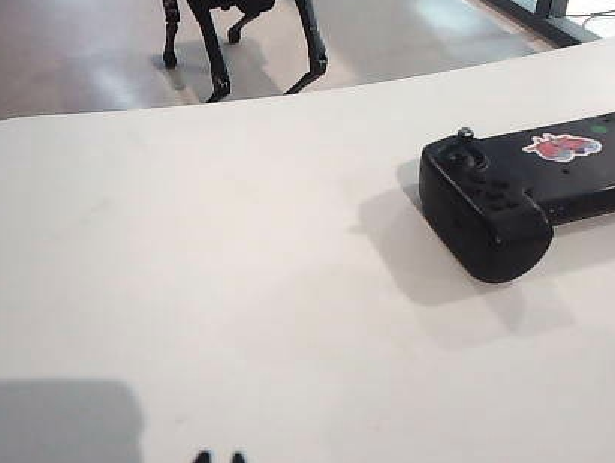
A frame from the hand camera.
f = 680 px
Question: Length of the straight line joining the point at (472, 26) and the point at (169, 406) in metres? Digits only.
Answer: 2.353

Question: The point at (472, 26) and the point at (328, 442): which is further from the camera?
Answer: point at (472, 26)

Question: When you look at this photo, can you tell me which of the two, the point at (169, 406) or the point at (561, 162), is positioned farther away from the camera that took it?
Answer: point at (561, 162)

